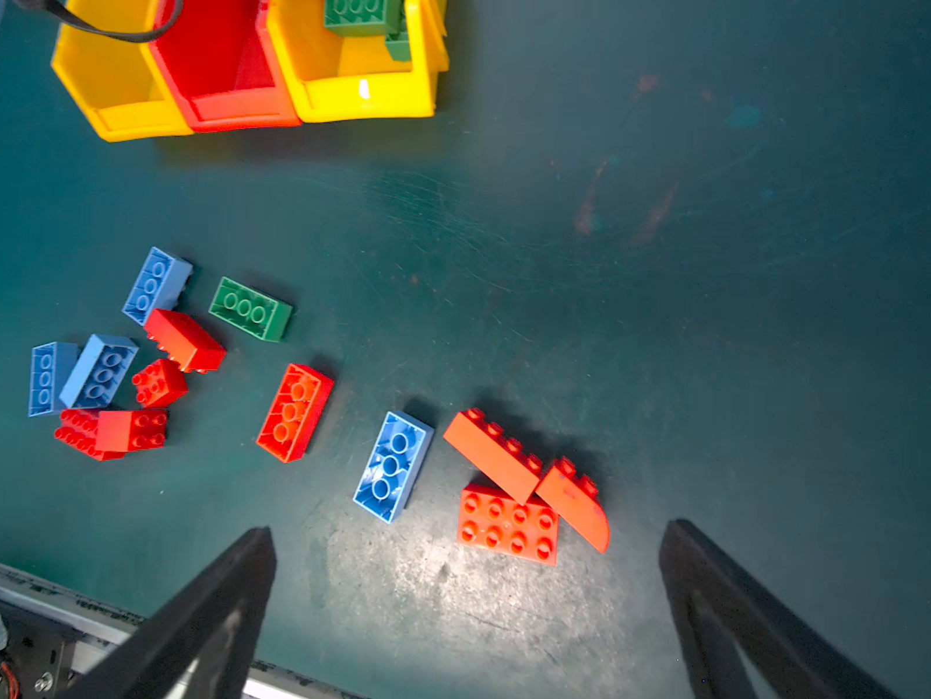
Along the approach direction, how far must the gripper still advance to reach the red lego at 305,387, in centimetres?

19.1 cm

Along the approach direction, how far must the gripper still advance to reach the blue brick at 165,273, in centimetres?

28.7 cm

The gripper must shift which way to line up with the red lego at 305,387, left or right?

left

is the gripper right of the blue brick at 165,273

yep

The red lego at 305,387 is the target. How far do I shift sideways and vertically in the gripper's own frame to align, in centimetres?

left 10.9 cm, then down 8.8 cm

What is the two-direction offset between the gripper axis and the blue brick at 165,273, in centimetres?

left 26.0 cm, then down 3.5 cm

